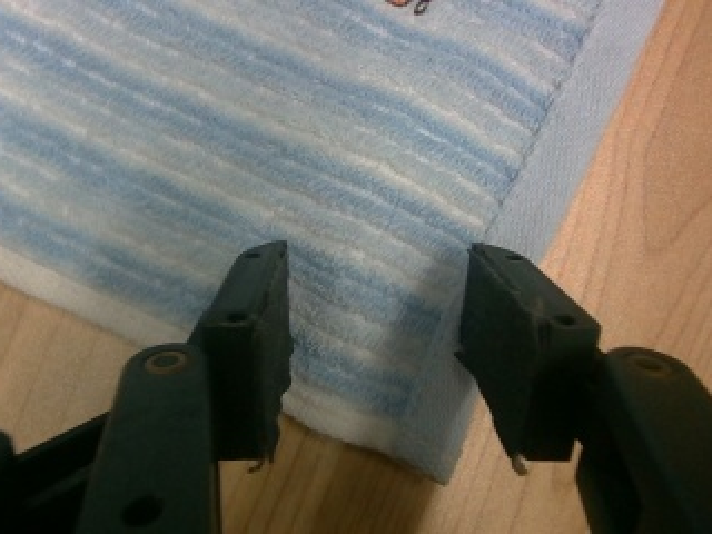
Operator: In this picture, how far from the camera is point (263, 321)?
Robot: 0.077 metres.
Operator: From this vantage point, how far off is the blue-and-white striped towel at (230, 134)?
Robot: 0.125 metres.
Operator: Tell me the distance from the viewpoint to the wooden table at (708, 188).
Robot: 0.130 metres.
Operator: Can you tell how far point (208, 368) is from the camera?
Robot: 0.070 metres.
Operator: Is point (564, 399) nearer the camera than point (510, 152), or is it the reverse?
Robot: Point (564, 399).
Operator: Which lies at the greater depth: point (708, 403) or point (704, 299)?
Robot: Point (704, 299).
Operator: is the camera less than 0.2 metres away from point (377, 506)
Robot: Yes.
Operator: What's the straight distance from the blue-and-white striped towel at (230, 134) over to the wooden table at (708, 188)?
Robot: 0.127 metres.
